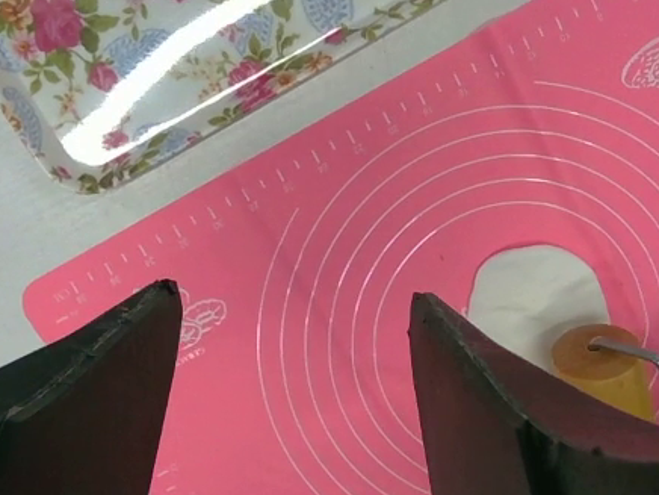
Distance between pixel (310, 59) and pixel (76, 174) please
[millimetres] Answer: Approximately 120mm.
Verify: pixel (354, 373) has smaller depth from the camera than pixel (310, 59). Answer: No.
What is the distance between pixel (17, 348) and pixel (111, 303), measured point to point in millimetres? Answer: Approximately 53mm.
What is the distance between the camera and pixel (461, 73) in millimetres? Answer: Approximately 314mm.
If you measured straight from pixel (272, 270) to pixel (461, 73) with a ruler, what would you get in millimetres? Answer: Approximately 133mm.
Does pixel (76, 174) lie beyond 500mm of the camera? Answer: No.
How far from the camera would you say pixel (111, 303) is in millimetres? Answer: Approximately 323mm.
